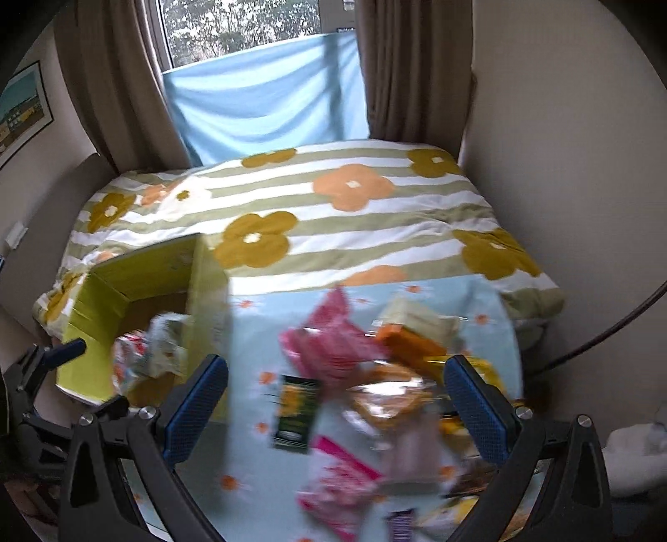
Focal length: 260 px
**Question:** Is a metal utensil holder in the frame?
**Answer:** No.

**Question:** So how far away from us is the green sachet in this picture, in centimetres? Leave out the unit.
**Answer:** 29.7

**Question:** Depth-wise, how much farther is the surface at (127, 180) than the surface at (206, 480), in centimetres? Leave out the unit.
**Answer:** 74.6

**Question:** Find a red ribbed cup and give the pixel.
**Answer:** No red ribbed cup in view.

